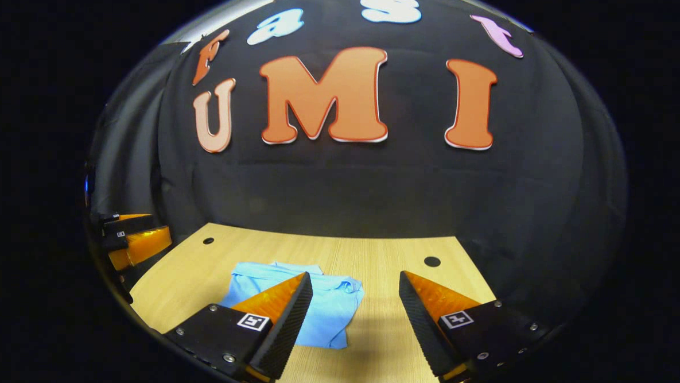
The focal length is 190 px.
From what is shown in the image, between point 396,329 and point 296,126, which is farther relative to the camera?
point 296,126

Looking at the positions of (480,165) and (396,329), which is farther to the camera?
(480,165)

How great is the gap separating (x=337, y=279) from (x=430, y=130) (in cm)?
38.1

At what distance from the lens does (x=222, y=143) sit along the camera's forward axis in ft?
1.247

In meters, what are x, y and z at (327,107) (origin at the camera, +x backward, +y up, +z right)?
(-0.315, 0.180, -0.026)

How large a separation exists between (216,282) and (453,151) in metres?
0.618

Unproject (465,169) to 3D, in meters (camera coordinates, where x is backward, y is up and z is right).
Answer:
(-0.331, 0.058, 0.271)

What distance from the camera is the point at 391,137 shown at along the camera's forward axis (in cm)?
33.5

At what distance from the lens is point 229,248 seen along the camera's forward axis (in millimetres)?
431

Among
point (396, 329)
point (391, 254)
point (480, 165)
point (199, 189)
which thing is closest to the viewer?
point (396, 329)

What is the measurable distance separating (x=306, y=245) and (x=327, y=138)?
0.312 meters

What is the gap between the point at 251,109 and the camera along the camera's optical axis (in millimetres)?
338

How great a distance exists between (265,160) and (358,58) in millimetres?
319

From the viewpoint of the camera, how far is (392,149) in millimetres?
348

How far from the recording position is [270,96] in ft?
1.007

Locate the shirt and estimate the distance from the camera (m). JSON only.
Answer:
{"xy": [327, 306], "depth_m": 0.259}

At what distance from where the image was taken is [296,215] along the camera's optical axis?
1.557 ft

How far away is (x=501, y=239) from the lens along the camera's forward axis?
389 mm
